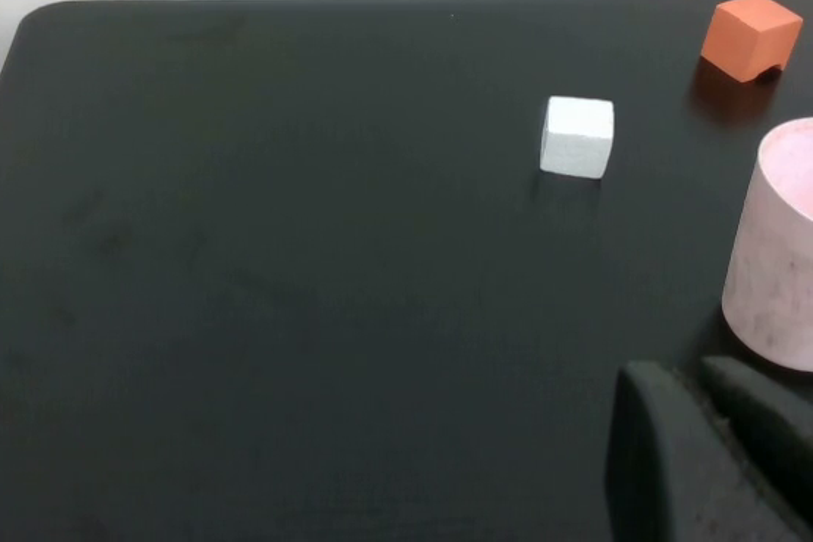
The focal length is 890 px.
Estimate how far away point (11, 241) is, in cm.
44.3
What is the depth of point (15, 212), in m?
0.46
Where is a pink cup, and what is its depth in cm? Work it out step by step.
Position in the image: (772, 247)
Edges: (767, 134), (767, 359)
Size in the image = 359 − 134 = 225 px
Real size ≈ 9.8 cm
Distance from the camera = focal length × real size ÷ size in the image = 890 × 9.8 ÷ 225 = 38.8 cm
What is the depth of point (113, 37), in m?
0.60
